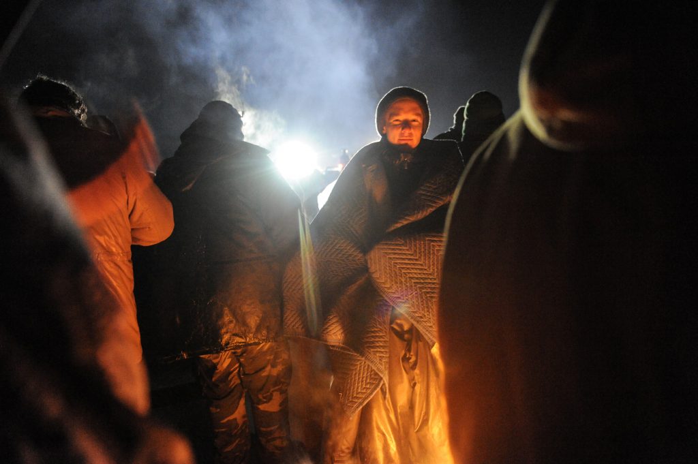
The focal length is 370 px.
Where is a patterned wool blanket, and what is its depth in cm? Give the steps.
Position in the image: (372, 265)
Endpoints: (341, 401), (425, 140)
Size in pixels = √((425 − 341)² + (401 − 140)²) = 274 px
Physical size ≈ 104.3 cm
Distance = focal length × physical size / size in pixels = 370 × 104.3 / 274 = 140.8 cm
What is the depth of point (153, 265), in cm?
166.8
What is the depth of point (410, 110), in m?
1.508
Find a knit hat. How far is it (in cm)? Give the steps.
Position in the image: (397, 97)
Endpoints: (375, 109), (427, 103)
Size in pixels = √((427 − 375)² + (109 − 103)²) = 52 px
Physical size ≈ 21.5 cm
Distance = focal length × physical size / size in pixels = 370 × 21.5 / 52 = 153.0 cm
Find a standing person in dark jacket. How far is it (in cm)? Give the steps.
Position in the image: (480, 121)
Endpoints: (464, 159), (491, 93)
Size in pixels = √((491 − 464)² + (159 − 93)²) = 71 px
Physical size ≈ 40.2 cm
Distance = focal length × physical size / size in pixels = 370 × 40.2 / 71 = 209.5 cm
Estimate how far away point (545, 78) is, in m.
0.538
